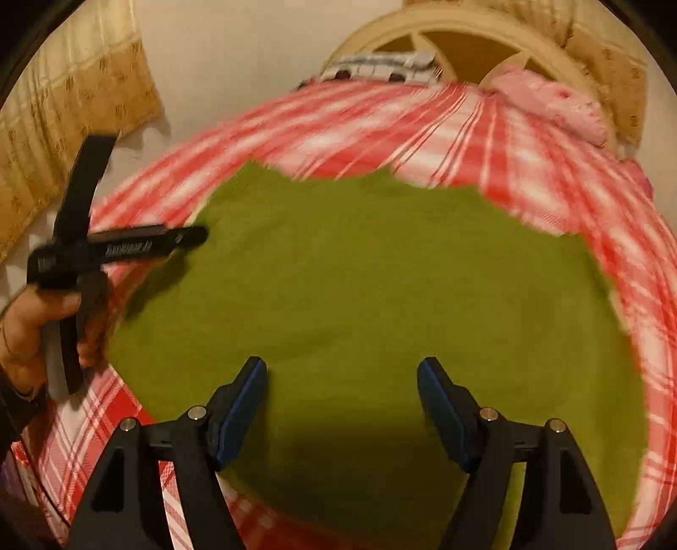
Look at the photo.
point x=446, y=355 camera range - 14.1 centimeters
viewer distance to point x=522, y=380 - 12.1 centimeters
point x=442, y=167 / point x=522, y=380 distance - 27.9 centimeters
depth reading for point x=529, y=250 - 18.6 centimeters
